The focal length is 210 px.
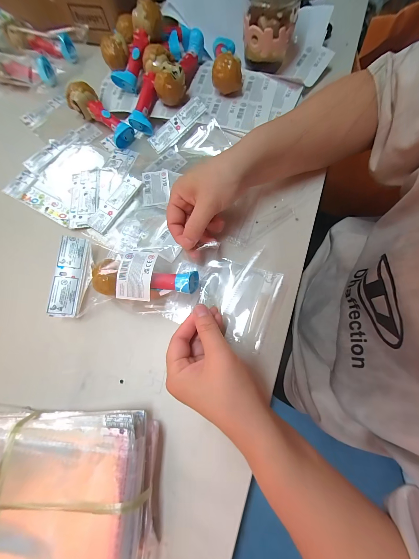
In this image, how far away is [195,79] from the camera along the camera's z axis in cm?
35.5

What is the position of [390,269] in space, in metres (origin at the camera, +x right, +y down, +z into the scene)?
(0.193, -0.010, 0.228)

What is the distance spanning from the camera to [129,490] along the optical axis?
0.617ft

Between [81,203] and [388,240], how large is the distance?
1.452 feet

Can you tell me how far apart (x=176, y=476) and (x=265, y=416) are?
5.51 inches

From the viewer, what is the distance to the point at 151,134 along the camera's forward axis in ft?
1.12

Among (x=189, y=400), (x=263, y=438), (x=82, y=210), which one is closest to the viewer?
(x=263, y=438)

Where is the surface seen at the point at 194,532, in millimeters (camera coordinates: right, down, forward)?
(-15, 252, 214)

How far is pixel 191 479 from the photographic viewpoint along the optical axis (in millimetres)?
229

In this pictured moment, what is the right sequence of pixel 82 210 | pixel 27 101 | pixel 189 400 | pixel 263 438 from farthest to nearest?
pixel 27 101 → pixel 82 210 → pixel 189 400 → pixel 263 438

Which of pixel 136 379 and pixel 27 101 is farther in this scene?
pixel 27 101

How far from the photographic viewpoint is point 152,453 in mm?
214

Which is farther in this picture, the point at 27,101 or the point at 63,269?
the point at 27,101

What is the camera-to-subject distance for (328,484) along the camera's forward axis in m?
0.18

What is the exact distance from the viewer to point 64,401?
0.807 feet

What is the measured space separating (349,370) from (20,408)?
1.316 ft

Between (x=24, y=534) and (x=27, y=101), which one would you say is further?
(x=27, y=101)

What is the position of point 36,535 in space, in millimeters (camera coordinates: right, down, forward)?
(-147, 217, 182)

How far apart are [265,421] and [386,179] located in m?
0.34

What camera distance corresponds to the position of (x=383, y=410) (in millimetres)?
230

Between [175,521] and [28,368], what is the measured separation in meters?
0.24

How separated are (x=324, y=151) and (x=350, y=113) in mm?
45

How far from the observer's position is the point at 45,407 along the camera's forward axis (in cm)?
24.5
